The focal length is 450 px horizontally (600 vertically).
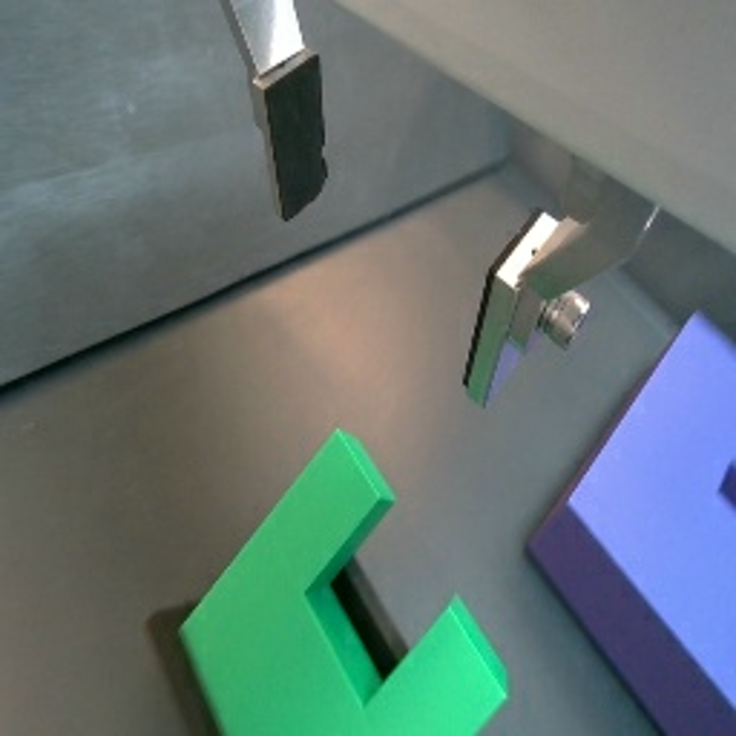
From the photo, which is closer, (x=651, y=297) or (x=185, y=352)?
(x=185, y=352)

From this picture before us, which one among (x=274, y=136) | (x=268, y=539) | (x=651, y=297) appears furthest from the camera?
(x=651, y=297)

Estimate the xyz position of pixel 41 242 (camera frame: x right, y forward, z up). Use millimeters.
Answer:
(-192, 268, 56)

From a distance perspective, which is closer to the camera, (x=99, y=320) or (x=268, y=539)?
(x=268, y=539)

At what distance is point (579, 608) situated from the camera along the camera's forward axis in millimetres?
272

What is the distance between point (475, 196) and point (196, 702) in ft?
1.433

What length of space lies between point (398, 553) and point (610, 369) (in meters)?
0.257

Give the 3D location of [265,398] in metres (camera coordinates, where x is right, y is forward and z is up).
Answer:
(-0.064, 0.305, -0.016)

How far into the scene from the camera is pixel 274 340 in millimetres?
330

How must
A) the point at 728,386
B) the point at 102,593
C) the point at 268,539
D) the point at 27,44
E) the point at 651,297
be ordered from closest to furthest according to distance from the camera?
the point at 268,539 < the point at 102,593 < the point at 27,44 < the point at 728,386 < the point at 651,297

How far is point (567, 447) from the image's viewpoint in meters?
0.348

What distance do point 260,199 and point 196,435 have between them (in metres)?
0.150

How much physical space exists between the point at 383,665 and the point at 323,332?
0.628 feet

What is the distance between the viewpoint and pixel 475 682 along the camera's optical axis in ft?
0.525

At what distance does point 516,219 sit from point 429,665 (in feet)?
1.339

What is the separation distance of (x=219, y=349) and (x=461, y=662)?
224mm

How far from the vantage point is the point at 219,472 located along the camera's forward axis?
27.3 centimetres

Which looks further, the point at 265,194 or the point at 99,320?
the point at 265,194

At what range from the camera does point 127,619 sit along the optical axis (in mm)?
224

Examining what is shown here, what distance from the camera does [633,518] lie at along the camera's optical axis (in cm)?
26.0

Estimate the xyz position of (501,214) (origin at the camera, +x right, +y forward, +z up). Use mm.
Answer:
(154, 487, 125)

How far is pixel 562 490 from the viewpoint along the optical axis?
327 millimetres

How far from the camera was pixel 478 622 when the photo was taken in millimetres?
266
